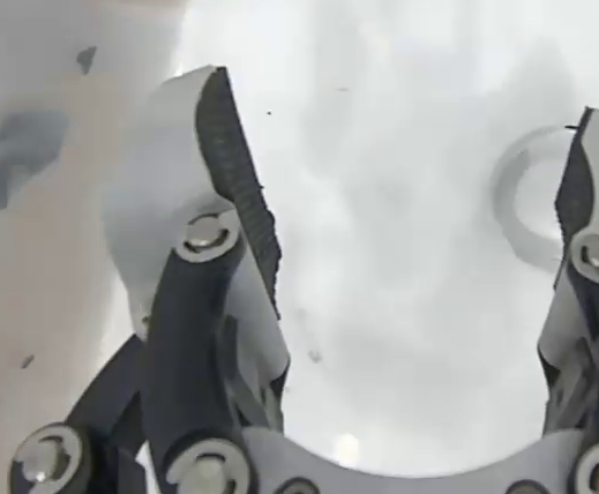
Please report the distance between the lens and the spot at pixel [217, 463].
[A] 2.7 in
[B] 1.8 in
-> A
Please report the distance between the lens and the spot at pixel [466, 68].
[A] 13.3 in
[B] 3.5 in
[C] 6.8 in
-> C
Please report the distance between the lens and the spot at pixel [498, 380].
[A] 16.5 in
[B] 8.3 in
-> B
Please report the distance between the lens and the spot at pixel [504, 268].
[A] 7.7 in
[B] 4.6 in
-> A
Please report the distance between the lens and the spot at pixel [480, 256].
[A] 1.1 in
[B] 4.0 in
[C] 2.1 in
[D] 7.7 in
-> D
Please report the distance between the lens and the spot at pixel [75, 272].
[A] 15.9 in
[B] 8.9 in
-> B
